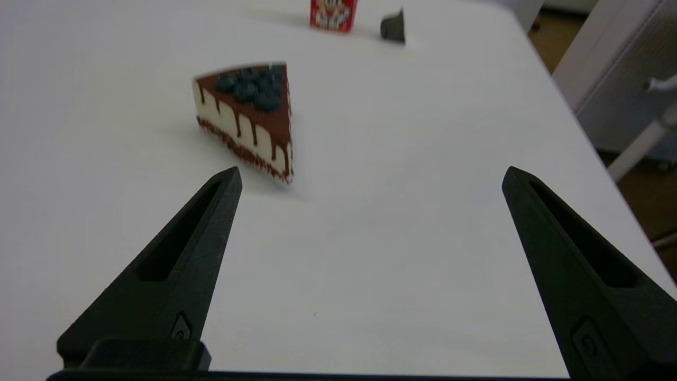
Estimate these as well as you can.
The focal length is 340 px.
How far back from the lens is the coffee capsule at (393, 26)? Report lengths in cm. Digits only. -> 42.4
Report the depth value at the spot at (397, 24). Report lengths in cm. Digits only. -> 42.2
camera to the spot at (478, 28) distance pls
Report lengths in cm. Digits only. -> 52.0
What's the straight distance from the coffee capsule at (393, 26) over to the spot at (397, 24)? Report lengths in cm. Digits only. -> 0.5
